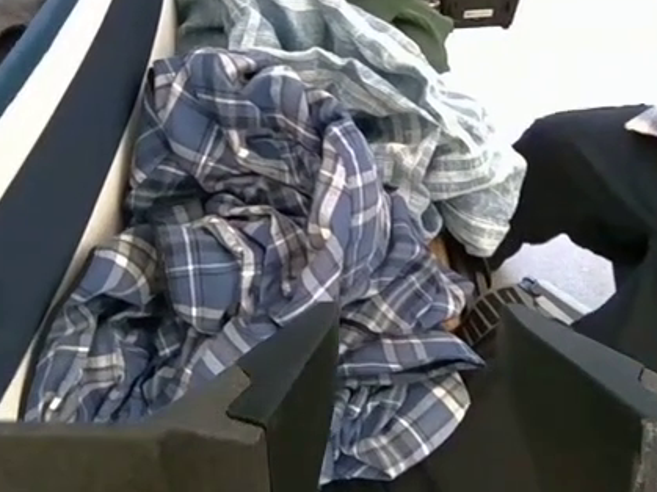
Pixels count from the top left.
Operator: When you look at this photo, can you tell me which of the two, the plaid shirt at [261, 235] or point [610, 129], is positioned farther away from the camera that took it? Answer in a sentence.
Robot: When the plaid shirt at [261, 235] and point [610, 129] are compared by camera distance, the farther is point [610, 129].
